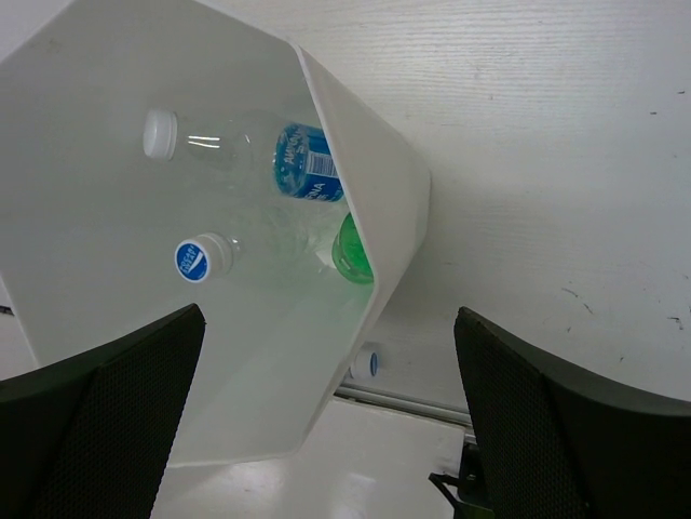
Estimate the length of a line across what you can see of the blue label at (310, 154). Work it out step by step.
Actual size ≈ 5.5 cm
Endpoints: (307, 198), (312, 127)
Apparent size = √((312 − 307)² + (198 − 127)²) = 71 px
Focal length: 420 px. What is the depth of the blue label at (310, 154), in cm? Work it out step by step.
Depth = focal length × actual size ÷ apparent size = 420 × 5.5 ÷ 71 = 32.5 cm
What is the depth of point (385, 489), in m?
0.51
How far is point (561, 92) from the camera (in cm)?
35.8
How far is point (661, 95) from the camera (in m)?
0.33
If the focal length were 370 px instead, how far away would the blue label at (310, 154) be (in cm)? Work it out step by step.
Depth = focal length × actual size ÷ apparent size = 370 × 5.5 ÷ 71 = 28.7 cm
